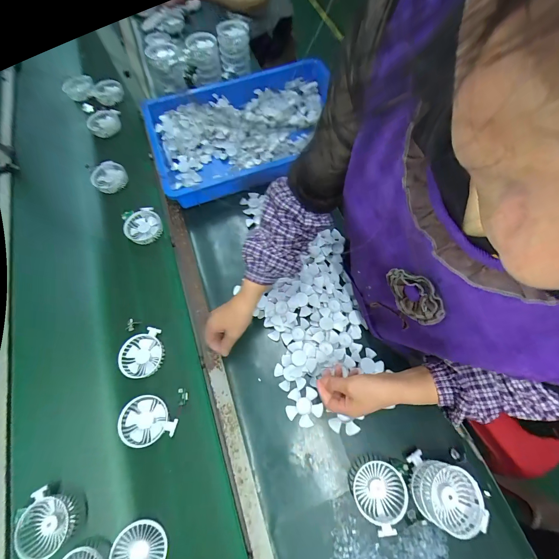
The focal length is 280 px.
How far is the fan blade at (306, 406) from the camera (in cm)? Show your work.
Edges: (306, 386), (306, 428)
True size ≈ 8.3 cm
Apparent size = 428 - 386 = 42 px
Distance = focal length * true size / apparent size = 280 * 8.3 / 42 = 55.3 cm
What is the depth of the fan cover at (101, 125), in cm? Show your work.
Edges: (86, 124), (121, 124)
True size ≈ 11.1 cm
Apparent size = 121 - 86 = 35 px
Distance = focal length * true size / apparent size = 280 * 11.1 / 35 = 88.8 cm
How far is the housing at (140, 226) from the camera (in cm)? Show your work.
Edges: (122, 226), (163, 226)
True size ≈ 10.5 cm
Apparent size = 163 - 122 = 41 px
Distance = focal length * true size / apparent size = 280 * 10.5 / 41 = 71.7 cm
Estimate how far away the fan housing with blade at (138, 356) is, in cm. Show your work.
Edges: (147, 327), (147, 377)
True size ≈ 10.6 cm
Apparent size = 377 - 327 = 50 px
Distance = focal length * true size / apparent size = 280 * 10.6 / 50 = 59.4 cm
